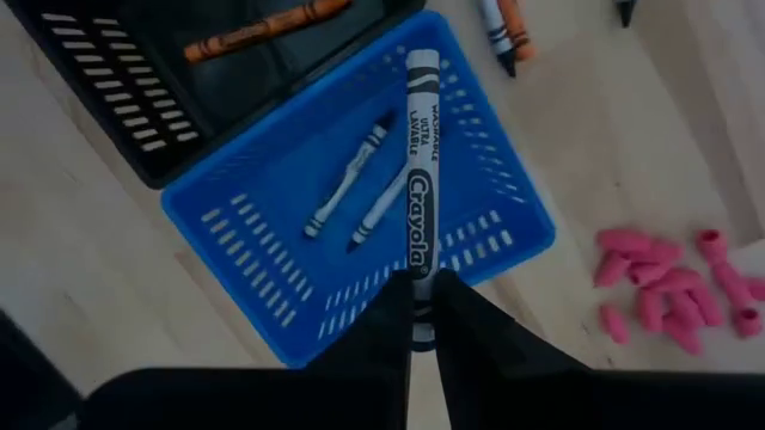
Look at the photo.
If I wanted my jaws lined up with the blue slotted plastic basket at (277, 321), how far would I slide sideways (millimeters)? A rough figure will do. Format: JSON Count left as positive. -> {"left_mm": 68}
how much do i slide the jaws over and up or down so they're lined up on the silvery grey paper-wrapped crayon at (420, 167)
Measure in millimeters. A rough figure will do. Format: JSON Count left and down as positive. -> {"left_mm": 2, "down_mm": -33}
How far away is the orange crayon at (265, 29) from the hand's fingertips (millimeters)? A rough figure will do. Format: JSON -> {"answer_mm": 165}
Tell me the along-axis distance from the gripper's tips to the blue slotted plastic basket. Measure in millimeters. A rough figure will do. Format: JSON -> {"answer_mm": 77}
